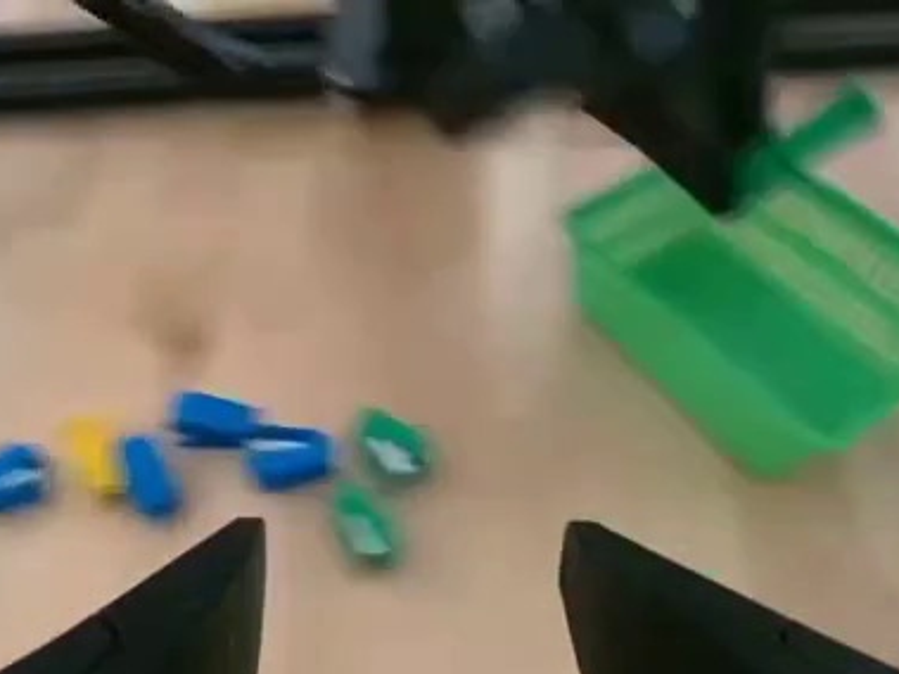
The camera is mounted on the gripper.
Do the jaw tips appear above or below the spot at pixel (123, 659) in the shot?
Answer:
Above.
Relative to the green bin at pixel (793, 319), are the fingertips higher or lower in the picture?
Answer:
Lower.
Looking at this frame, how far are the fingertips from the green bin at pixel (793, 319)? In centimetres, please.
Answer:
34 centimeters.
